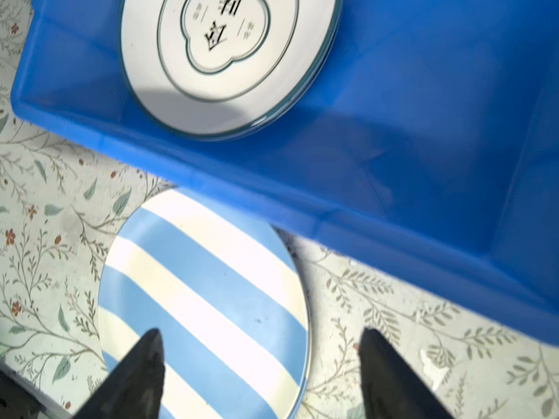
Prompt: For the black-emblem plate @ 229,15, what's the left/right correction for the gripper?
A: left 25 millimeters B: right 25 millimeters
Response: A

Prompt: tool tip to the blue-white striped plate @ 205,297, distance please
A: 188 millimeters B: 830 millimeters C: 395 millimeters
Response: A

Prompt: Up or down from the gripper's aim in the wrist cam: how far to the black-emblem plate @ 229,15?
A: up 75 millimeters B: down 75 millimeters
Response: A

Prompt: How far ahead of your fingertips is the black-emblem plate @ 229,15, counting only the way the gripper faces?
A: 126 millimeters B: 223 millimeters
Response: B

